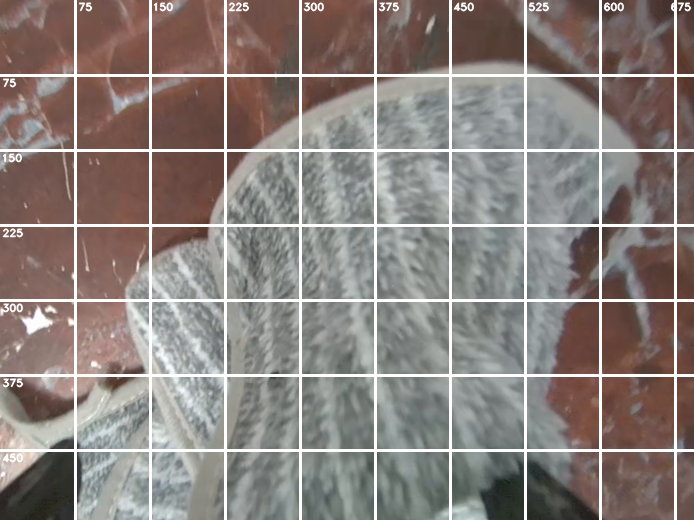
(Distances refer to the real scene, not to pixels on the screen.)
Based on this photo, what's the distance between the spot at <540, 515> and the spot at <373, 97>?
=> 13.1 cm
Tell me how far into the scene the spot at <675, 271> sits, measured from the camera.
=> 19.2 cm
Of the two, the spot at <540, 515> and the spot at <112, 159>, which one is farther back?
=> The spot at <112, 159>
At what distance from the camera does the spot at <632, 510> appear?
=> 20.3 cm
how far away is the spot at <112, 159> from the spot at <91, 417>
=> 9.9 cm
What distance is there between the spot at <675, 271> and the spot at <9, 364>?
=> 28.0 cm
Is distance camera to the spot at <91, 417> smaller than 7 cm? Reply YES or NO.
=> NO
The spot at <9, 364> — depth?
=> 15.3 cm
